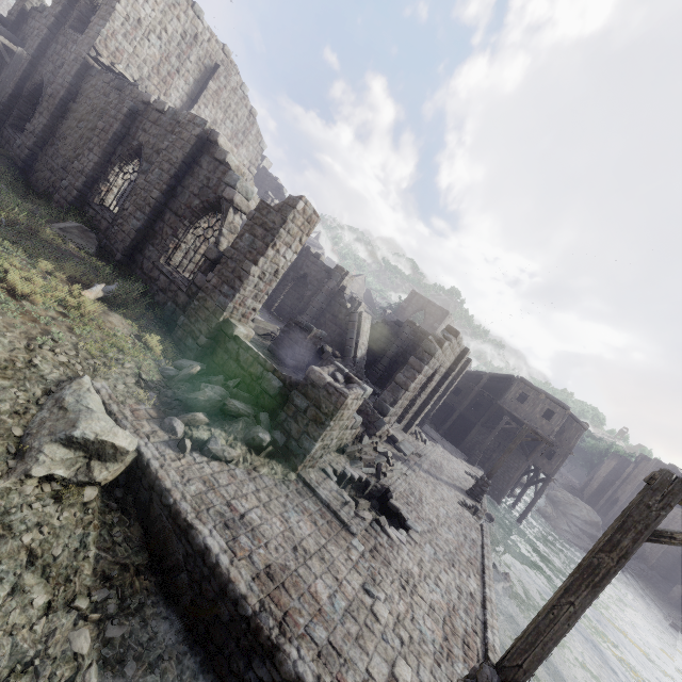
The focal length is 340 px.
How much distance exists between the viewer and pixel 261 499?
692 cm

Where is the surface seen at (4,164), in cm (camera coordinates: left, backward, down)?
(1533, -1555, -804)

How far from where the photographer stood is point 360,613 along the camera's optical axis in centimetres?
589

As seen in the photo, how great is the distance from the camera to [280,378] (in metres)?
9.45

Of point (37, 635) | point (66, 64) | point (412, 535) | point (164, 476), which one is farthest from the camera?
point (66, 64)

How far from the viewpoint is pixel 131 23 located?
1639 cm

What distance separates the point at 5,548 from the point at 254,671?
340cm

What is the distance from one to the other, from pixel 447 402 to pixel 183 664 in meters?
34.8

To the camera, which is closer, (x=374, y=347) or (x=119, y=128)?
(x=119, y=128)

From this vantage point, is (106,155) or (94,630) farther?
(106,155)

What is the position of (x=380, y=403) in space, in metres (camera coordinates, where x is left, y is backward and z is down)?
(-1.72, -14.68, 2.68)

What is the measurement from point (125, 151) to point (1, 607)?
15.7 metres

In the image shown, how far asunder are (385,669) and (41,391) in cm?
702

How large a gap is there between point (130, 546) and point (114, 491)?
863 millimetres

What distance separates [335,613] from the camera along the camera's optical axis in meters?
5.55

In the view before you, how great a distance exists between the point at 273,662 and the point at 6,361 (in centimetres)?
606

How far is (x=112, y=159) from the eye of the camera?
1425cm

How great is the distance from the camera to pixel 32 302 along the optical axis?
708 cm

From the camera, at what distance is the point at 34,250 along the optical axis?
28.9 ft

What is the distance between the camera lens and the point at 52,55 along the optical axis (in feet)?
57.9

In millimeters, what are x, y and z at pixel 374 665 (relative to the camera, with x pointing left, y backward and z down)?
(-506, -5145, 4895)

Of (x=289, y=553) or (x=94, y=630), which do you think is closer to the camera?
(x=94, y=630)

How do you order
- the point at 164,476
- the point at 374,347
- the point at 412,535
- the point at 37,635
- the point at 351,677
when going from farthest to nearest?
the point at 374,347 > the point at 412,535 > the point at 164,476 > the point at 351,677 > the point at 37,635
